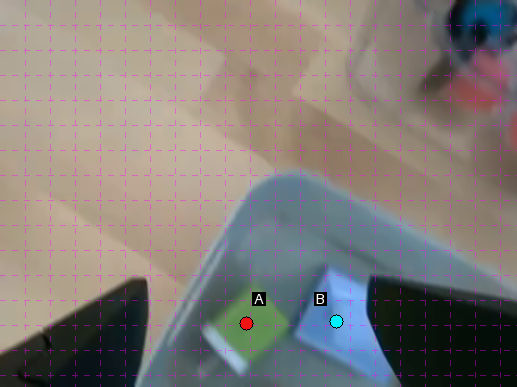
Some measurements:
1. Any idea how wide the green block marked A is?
My estimate is 3.9 centimeters.
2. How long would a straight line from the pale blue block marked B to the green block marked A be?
It's about 5.0 centimeters.
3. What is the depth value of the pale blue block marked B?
Roughly 23.0 centimeters.
